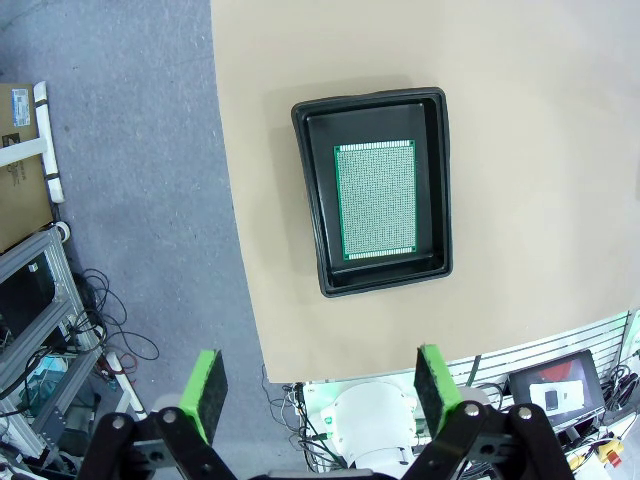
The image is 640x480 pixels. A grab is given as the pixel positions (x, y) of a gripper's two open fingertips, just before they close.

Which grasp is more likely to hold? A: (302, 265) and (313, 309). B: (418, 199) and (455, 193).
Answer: B

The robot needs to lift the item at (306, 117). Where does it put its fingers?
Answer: [[290, 208], [337, 184]]

